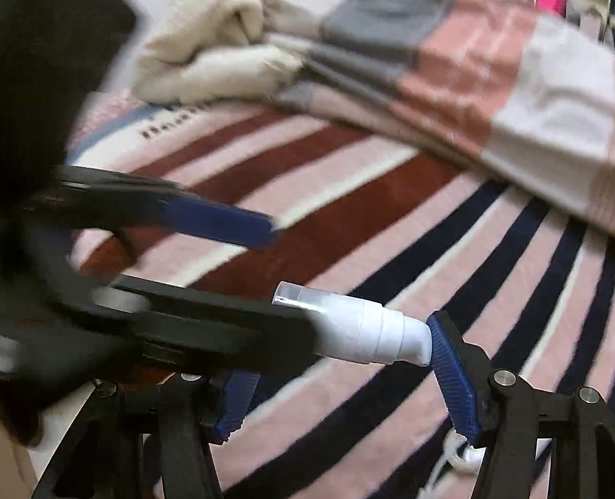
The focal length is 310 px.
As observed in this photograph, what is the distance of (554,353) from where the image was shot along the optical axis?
210 millimetres

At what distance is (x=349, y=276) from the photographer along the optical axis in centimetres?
29.1

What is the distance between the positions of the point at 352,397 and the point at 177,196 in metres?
0.19

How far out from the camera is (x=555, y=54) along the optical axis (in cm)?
28.1

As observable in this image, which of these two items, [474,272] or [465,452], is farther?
[474,272]

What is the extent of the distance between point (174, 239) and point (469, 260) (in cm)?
32.5

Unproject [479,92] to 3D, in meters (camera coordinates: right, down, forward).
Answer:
(0.237, -0.221, 0.347)

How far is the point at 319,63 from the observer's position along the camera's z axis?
19.12 inches

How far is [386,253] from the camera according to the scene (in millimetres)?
308

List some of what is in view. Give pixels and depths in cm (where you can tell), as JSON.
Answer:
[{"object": "folded duvet", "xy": [496, 94], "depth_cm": 33.6}, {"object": "white cord", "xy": [452, 454]}, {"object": "striped blanket", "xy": [395, 205], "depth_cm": 35.6}, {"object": "small white pump bottle", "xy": [375, 336], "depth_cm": 9.8}]

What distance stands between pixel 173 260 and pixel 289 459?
0.23 meters

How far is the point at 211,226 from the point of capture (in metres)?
0.12

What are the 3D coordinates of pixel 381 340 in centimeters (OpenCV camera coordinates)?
(2.4, 3.0, 9.8)

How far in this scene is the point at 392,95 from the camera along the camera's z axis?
42.1cm

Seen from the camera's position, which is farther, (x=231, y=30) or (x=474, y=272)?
(x=231, y=30)

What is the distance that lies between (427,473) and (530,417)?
17.2 centimetres

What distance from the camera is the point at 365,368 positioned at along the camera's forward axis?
0.764 feet

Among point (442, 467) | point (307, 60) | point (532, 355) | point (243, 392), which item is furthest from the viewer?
point (307, 60)
